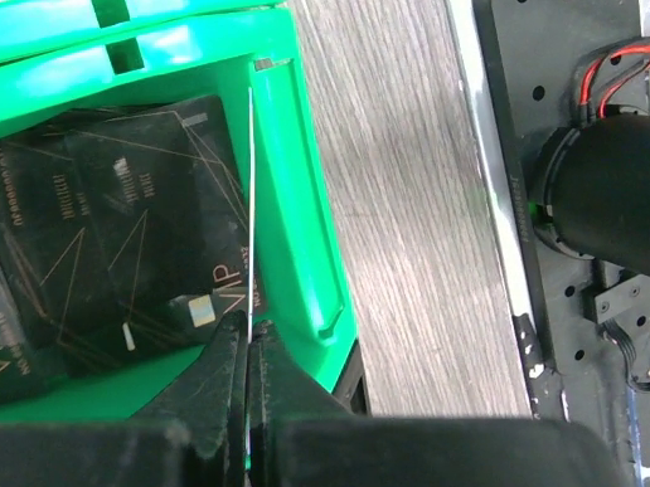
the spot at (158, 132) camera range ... 177 millimeters
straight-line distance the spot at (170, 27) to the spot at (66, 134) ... 69 millimeters
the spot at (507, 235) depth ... 270 millimeters
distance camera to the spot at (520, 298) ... 284 millimeters
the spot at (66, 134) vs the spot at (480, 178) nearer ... the spot at (66, 134)
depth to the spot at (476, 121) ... 248 millimeters
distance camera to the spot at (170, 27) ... 116 millimeters
